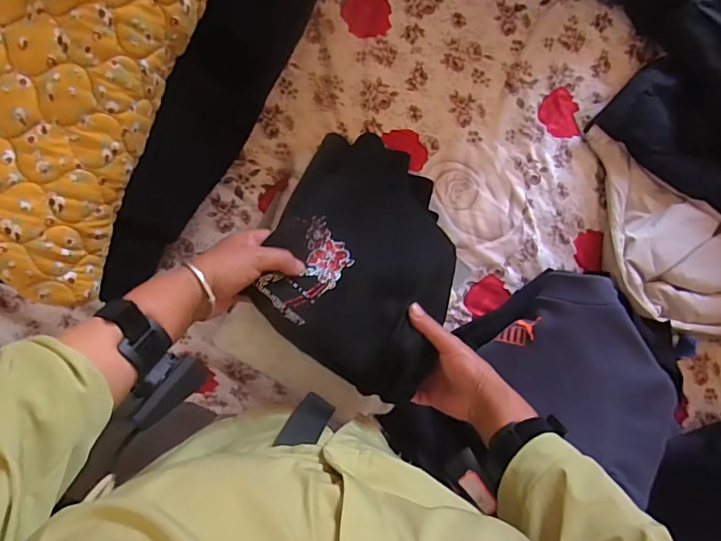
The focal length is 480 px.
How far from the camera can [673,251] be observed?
69.4 cm

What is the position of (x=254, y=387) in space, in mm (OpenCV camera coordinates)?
(-153, 170, 693)

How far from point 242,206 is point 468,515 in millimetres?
528

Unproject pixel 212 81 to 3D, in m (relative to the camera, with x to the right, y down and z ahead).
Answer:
(-0.167, -0.213, 0.541)

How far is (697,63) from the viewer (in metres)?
0.68

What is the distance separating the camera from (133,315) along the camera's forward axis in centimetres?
36.7

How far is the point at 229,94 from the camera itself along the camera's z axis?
1.818ft

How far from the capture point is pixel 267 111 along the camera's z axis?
681 millimetres

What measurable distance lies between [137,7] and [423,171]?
0.43 metres

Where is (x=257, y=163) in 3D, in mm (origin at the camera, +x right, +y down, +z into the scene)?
(-148, -152, 684)

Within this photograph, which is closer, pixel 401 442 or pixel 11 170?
pixel 11 170

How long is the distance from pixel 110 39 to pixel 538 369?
0.57 m

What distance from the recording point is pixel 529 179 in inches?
28.32

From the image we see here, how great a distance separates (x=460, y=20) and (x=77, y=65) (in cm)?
53.6

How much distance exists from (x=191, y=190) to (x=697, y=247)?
28.06 inches

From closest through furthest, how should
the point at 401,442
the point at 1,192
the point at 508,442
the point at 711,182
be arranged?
the point at 1,192 < the point at 508,442 < the point at 401,442 < the point at 711,182

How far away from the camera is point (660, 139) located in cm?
71.2

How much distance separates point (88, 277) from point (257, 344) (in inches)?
7.71

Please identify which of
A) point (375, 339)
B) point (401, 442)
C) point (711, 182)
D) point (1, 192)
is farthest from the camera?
point (711, 182)

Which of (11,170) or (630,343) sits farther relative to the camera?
(630,343)

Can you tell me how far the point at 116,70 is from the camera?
38.3 cm

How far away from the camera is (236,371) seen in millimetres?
693

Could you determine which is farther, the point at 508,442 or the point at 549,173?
the point at 549,173
